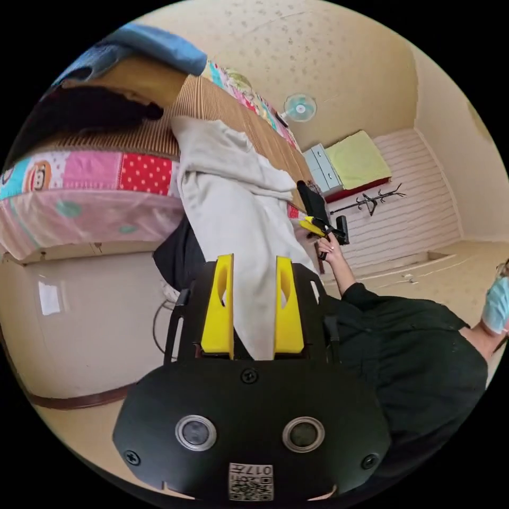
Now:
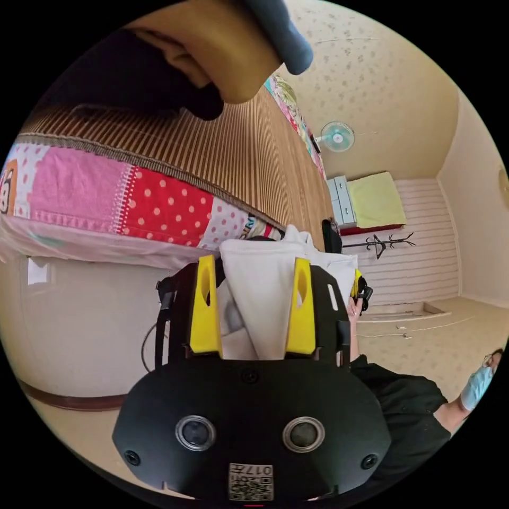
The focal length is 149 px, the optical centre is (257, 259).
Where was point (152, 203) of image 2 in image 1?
[135, 169]
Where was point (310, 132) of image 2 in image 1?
[274, 110]
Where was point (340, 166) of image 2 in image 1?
[313, 135]
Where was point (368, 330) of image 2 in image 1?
[373, 283]
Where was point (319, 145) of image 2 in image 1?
[286, 120]
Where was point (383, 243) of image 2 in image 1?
[374, 200]
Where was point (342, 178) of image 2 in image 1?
[319, 147]
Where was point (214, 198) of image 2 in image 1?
[172, 161]
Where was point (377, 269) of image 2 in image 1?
[373, 227]
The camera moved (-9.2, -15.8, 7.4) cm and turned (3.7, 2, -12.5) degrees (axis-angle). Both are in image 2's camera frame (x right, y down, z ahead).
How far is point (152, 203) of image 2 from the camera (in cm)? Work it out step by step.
Same point in image 1: (135, 169)
Lens distortion: too large to triangulate
Depth ≈ 14.4 cm
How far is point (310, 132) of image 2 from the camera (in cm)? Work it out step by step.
Same point in image 1: (274, 110)
Lens distortion: too large to triangulate
Depth ≈ 139.7 cm
